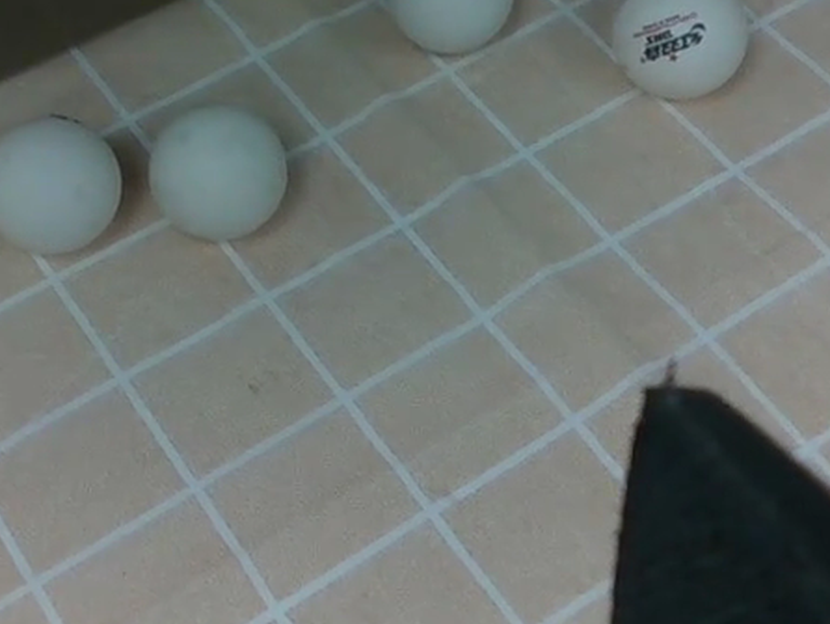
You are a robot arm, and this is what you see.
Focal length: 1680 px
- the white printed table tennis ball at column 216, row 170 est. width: 3.8 cm
